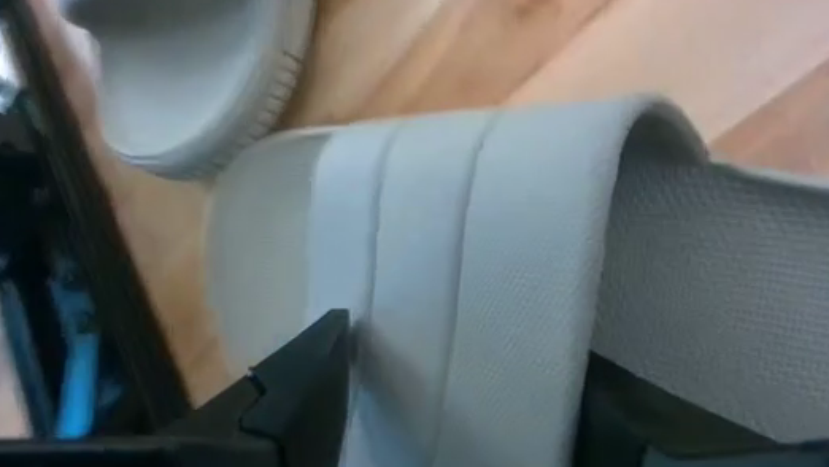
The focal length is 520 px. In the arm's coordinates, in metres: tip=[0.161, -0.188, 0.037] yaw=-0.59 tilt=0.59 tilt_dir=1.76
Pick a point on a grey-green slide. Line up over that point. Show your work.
Grey-green slide: pixel (470, 302)
Going straight down, the gripper lands at: (426, 333)
Error right in the image ≈ 0.016 m
Error up in the image ≈ 0.008 m
Image right, in the arm's axes = (cos(yaw), sin(yaw)) = (cos(-0.59), sin(-0.59)) = (0.831, -0.556)
Image up, in the arm's axes = (-sin(yaw), cos(yaw)) = (0.556, 0.831)
Move = error right × image right + error up × image up = 0.016 × (0.831, -0.556) + 0.008 × (0.556, 0.831) = (0.018, -0.002) m
New position = tip + move = (0.161, -0.188) + (0.018, -0.002) = (0.179, -0.190) m
Length of the move = √(0.018² + (-0.002)²) = 0.018 m
Lined up before the move (within 0.02 m)? 0.018 < 0.02, so yes
